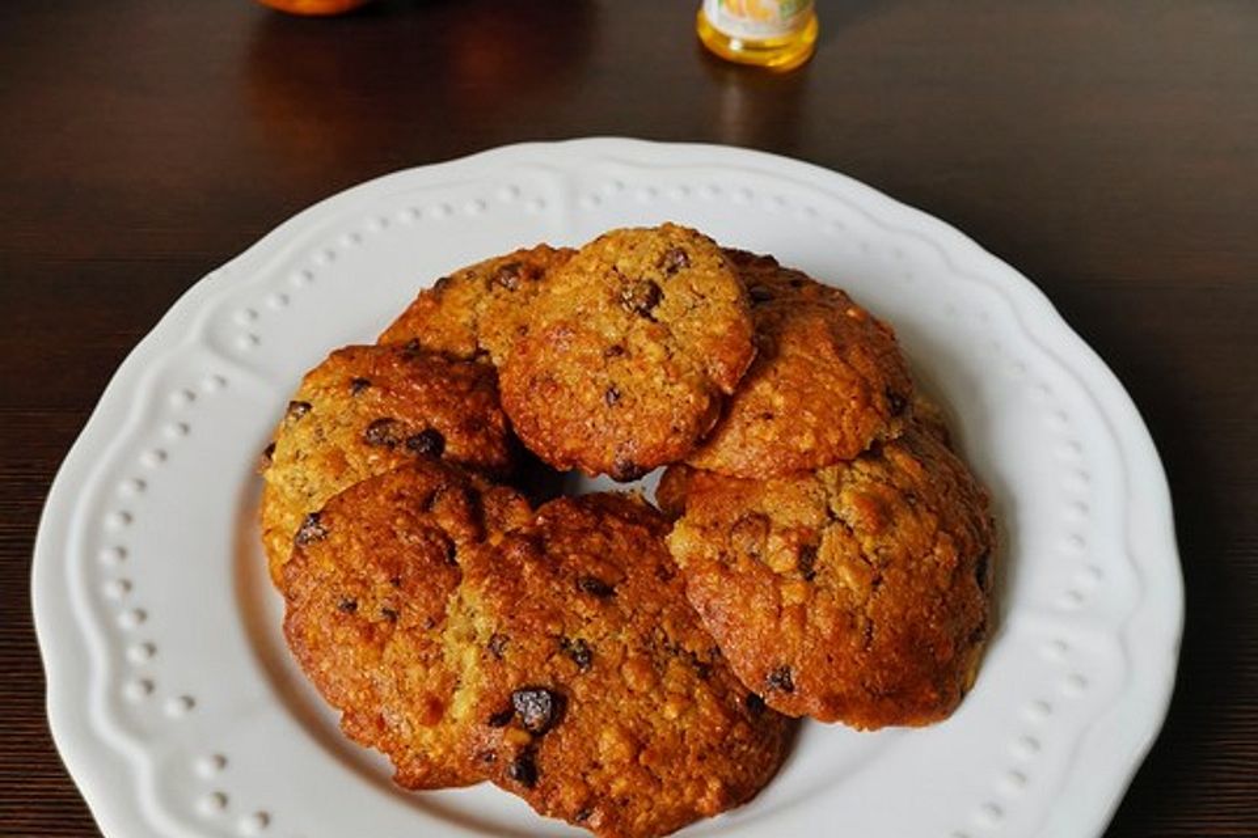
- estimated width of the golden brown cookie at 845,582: 70mm.
